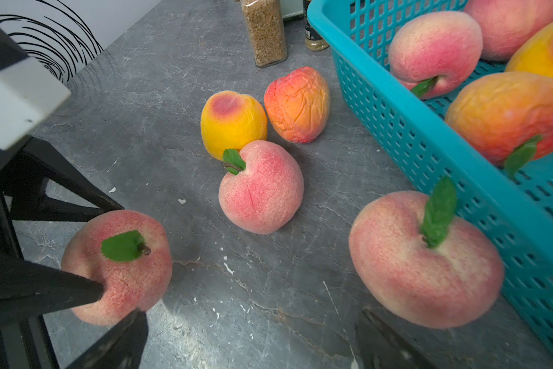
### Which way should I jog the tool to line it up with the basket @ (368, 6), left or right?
right

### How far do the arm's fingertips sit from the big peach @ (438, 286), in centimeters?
about 10 cm

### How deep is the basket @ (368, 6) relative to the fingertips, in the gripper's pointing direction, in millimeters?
about 199 mm

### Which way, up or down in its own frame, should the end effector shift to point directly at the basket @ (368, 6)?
up

